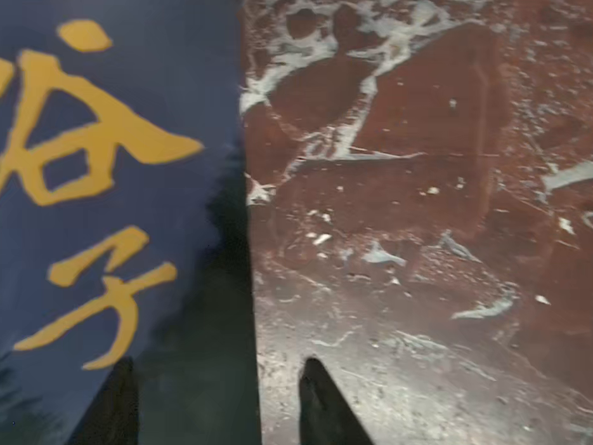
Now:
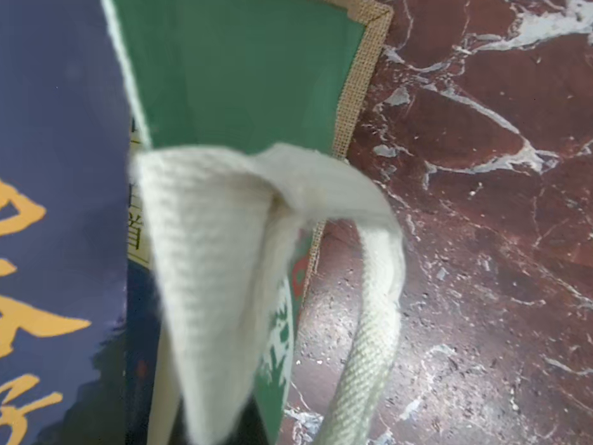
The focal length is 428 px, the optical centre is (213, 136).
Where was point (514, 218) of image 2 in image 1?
[264, 239]
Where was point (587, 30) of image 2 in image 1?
[264, 98]
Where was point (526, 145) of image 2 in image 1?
[255, 184]
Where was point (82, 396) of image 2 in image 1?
moved
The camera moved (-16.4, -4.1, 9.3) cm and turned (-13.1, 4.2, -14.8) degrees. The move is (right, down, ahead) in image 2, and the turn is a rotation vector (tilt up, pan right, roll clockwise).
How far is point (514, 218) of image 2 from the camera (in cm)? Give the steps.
Match in image 1: (264, 239)
Lens distortion: small, but non-square pixels can throw off triangulation
Depth by eye ≈ 23.9 cm
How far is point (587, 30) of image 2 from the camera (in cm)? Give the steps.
Match in image 1: (264, 98)
Lens distortion: small, but non-square pixels can throw off triangulation
Depth by eye ≈ 22.1 cm
